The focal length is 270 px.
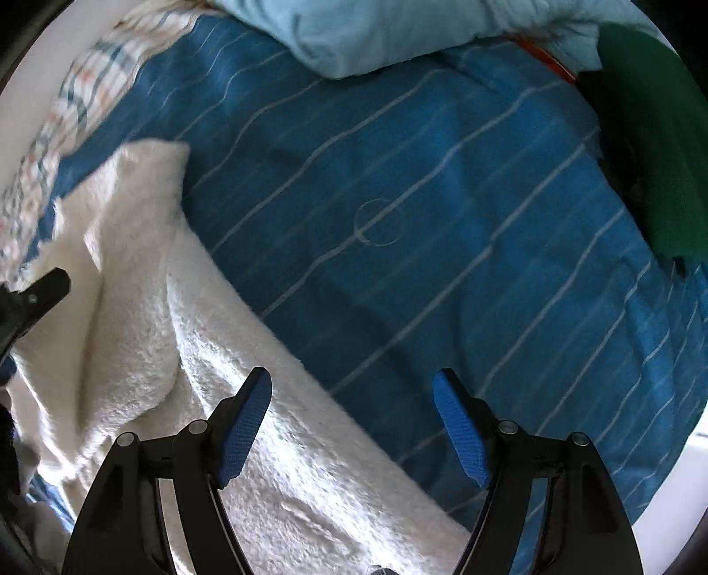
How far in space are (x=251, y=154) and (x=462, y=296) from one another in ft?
0.48

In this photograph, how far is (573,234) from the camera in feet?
0.39

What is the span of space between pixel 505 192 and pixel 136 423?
265 mm

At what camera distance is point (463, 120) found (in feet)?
0.41

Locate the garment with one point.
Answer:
(304, 422)

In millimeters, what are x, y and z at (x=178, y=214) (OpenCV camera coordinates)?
(-113, -56, 141)

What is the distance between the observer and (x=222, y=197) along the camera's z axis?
139 millimetres

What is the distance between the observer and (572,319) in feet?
0.38

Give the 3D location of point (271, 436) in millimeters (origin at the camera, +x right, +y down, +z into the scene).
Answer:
(-38, 63, 111)

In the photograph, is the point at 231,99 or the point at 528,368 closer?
the point at 528,368

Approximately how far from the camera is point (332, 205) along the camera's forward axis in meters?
0.13

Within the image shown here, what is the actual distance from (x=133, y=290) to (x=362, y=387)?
0.14m

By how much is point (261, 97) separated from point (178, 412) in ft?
0.69

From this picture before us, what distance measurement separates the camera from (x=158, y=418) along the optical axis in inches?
4.88

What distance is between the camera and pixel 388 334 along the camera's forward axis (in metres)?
0.12

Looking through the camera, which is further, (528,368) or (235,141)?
(235,141)

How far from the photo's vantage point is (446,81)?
0.422 ft
